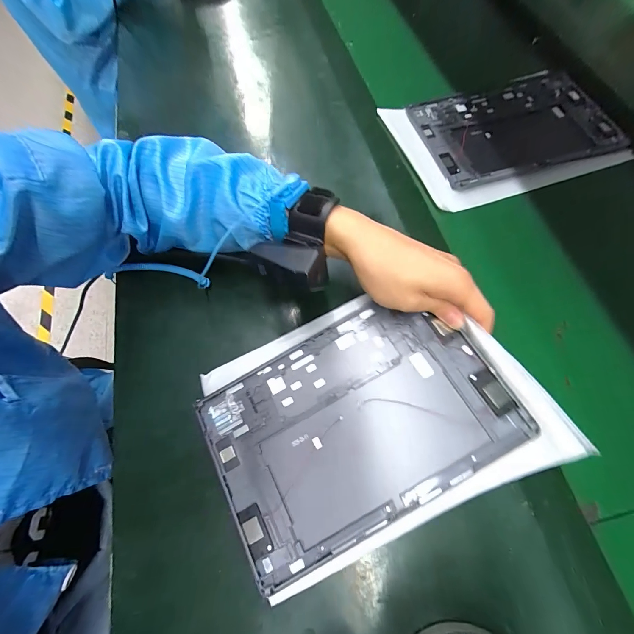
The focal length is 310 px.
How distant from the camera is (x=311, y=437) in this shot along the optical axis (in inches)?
10.90

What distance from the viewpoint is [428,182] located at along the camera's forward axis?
0.392 meters

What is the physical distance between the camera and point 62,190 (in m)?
0.237

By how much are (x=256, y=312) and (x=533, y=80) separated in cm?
56.2

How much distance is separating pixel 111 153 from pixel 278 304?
0.204 m

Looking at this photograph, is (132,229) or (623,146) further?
(623,146)

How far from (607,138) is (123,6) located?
871mm

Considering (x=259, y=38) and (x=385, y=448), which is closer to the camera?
(x=385, y=448)

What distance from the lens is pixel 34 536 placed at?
0.289m

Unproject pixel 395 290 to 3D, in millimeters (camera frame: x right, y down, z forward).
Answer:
(65, -22, 255)

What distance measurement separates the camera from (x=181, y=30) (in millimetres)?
620

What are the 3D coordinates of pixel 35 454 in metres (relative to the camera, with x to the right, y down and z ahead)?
(-0.235, 0.115, 0.259)

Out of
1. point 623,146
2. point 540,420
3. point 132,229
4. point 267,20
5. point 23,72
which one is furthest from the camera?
point 23,72

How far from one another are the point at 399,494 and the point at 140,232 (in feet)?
1.082

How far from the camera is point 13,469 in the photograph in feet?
0.798

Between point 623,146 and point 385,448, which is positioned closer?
point 385,448

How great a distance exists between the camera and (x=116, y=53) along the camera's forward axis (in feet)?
2.252

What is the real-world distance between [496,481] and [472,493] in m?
0.022

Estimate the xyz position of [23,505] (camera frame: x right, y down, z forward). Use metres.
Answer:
(-0.245, 0.157, 0.258)

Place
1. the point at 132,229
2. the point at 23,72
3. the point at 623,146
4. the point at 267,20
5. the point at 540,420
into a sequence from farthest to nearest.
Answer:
the point at 23,72
the point at 267,20
the point at 623,146
the point at 132,229
the point at 540,420

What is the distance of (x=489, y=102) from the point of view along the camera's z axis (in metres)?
0.461

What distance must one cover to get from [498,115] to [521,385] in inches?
16.14

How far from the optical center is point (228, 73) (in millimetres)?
504
